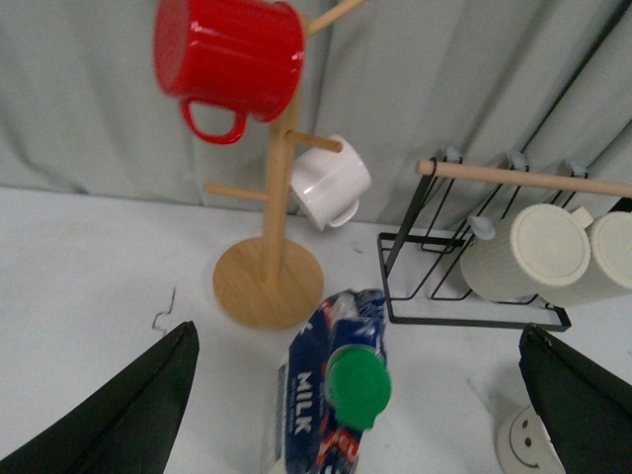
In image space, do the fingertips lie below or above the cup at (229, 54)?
below

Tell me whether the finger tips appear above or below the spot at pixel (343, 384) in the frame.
above

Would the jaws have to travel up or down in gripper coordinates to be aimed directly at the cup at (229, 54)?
up

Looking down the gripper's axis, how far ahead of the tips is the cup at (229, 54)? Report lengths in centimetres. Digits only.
16.0

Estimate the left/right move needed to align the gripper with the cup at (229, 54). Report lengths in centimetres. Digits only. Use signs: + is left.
5.6

